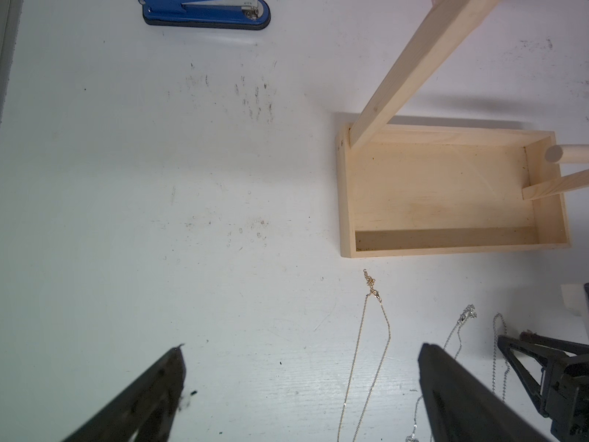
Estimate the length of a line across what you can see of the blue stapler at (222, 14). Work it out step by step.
True size: about 15.6 cm
Opposite edges: (143, 14), (270, 14)
Size in pixels = 270 - 143 = 127 px
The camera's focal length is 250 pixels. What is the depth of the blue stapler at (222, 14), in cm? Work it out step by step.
Distance from the camera = focal length * true size / size in pixels = 250 * 15.6 / 127 = 30.7 cm
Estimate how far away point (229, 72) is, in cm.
32.0
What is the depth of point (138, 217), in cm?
28.2
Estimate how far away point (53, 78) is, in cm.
28.7
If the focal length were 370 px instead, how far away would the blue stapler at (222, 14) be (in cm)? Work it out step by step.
Distance from the camera = focal length * true size / size in pixels = 370 * 15.6 / 127 = 45.4 cm
